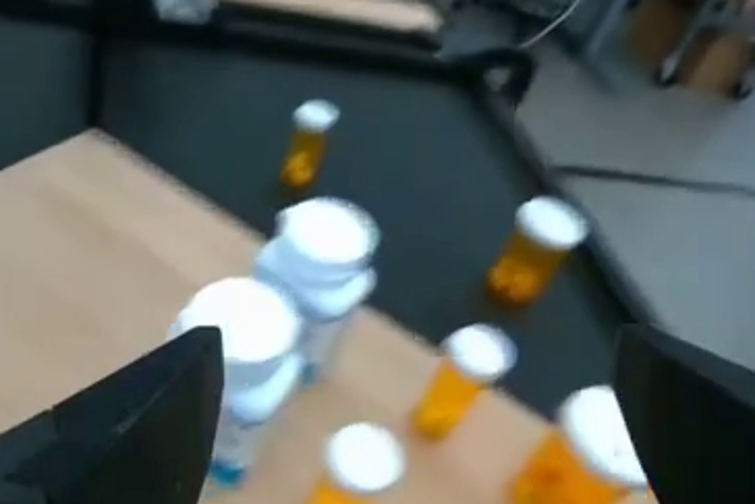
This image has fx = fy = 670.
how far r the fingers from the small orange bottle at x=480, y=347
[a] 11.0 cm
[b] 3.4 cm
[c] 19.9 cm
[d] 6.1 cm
[c]
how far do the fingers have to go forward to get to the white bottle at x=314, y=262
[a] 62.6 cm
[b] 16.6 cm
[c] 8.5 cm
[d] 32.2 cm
[b]
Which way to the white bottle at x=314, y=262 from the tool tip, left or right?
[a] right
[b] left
[b]
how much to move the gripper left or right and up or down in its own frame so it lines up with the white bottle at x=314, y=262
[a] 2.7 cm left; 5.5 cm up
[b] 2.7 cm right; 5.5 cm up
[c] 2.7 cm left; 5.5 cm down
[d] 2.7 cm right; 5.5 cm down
[c]
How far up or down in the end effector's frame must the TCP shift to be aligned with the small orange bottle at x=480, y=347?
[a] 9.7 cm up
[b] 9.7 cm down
[b]
